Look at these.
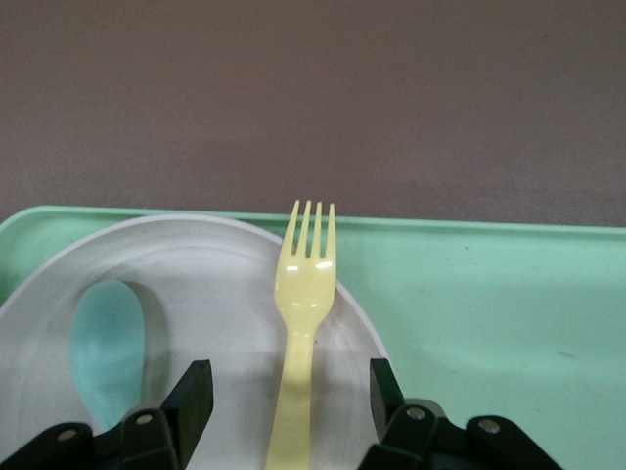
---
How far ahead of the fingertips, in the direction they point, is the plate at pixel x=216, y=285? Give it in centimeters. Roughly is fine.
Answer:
3 centimeters.
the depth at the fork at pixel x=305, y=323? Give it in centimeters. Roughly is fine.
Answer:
17 centimeters.
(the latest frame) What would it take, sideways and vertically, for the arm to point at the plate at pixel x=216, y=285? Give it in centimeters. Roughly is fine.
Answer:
4 centimeters to the left, 3 centimeters up.
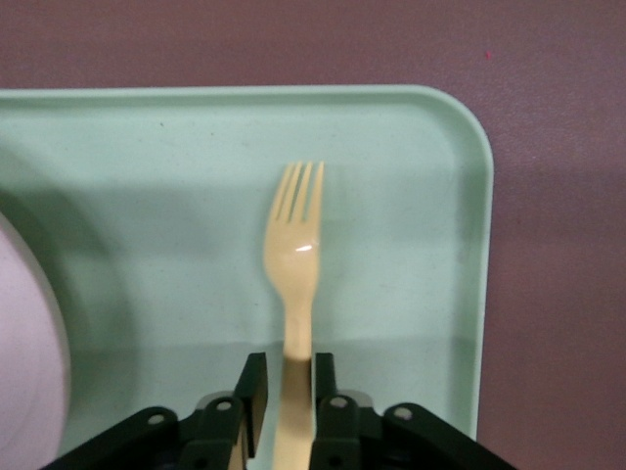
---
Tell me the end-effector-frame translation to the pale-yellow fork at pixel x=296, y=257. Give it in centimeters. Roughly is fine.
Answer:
0 centimeters to the right, 5 centimeters up, 0 centimeters back.
